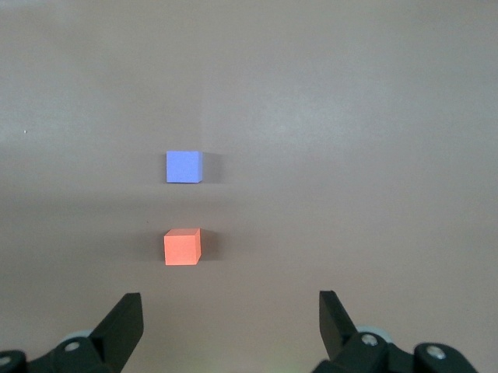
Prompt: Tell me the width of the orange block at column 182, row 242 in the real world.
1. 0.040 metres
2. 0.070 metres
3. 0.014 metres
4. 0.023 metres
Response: 2

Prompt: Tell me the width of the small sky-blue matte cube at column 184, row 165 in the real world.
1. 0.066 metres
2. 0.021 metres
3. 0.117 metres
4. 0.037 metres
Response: 1

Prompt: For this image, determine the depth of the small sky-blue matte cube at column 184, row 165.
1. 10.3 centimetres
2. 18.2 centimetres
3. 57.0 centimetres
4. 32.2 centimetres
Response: 3

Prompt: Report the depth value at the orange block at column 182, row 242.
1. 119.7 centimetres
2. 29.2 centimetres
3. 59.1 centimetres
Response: 3

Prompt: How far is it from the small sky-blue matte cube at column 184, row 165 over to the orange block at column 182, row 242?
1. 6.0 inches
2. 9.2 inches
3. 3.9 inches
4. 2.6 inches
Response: 1

